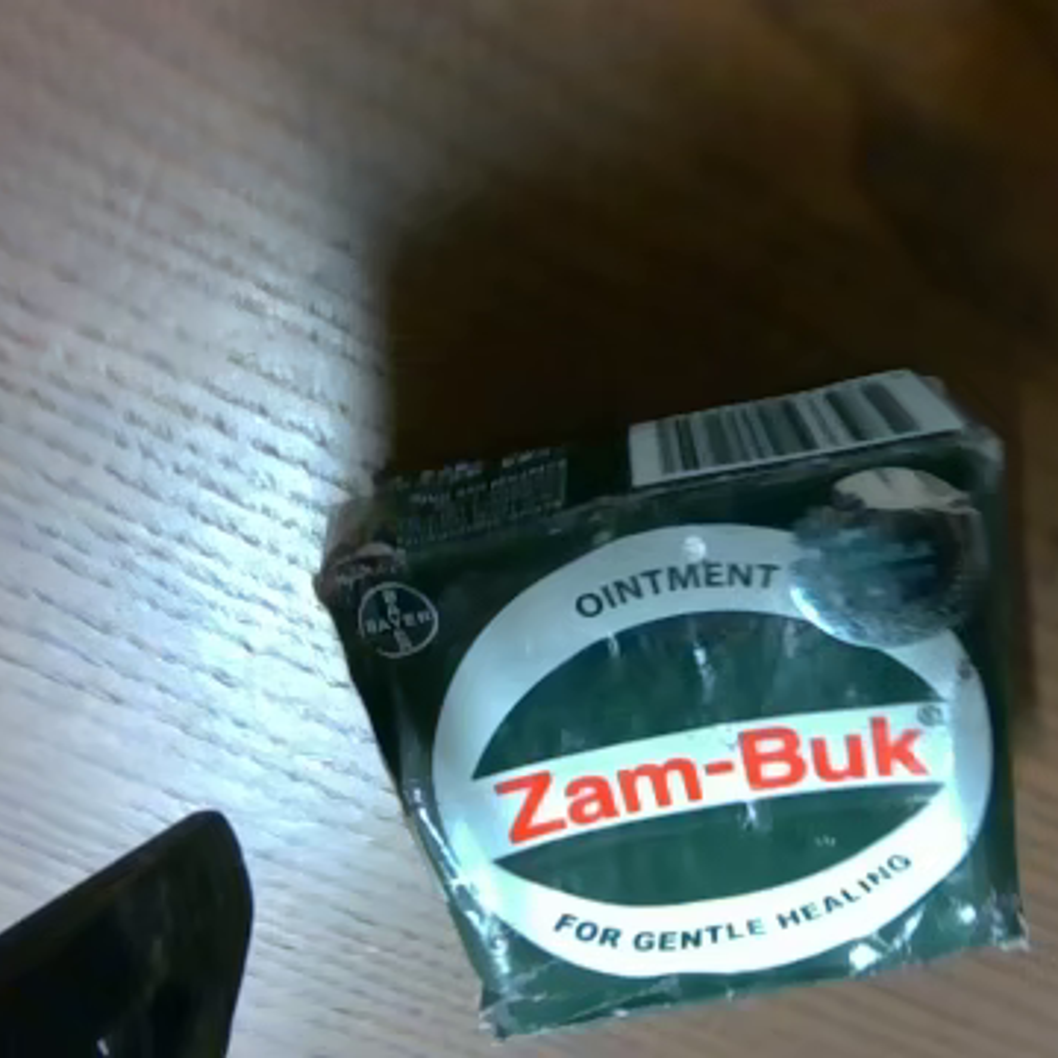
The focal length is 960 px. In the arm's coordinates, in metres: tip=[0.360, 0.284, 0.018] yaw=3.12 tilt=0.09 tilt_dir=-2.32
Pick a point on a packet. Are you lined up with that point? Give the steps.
Packet: pixel (674, 621)
Going straight down, the gripper lands at: (668, 872)
Gap right in the image ≈ 0.000 m
Gap up in the image ≈ 0.027 m
Image right, in the arm's axes = (cos(yaw), sin(yaw)) = (cos(3.12), sin(3.12)) = (-1.000, 0.022)
Image up, in the arm's axes = (-sin(yaw), cos(yaw)) = (-0.022, -1.000)
Move = gap right · image right + gap up · image up = 0.000 · (-1.000, 0.022) + 0.027 · (-0.022, -1.000) = (-0.001, -0.027) m
Goal = tip + move = (0.360, 0.284) + (-0.001, -0.027) = (0.359, 0.257) m
Length of the move = √((-0.001)² + (-0.027)²) = 0.027 m
Lined up (within 0.02 m)? 0.027 ≥ 0.02, so no
